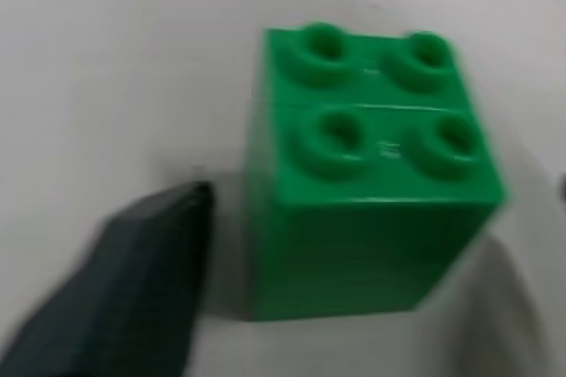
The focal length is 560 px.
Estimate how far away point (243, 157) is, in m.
0.108
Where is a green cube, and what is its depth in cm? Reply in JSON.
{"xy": [374, 181], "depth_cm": 7.4}
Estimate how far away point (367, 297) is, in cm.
9.0
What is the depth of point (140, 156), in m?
0.106
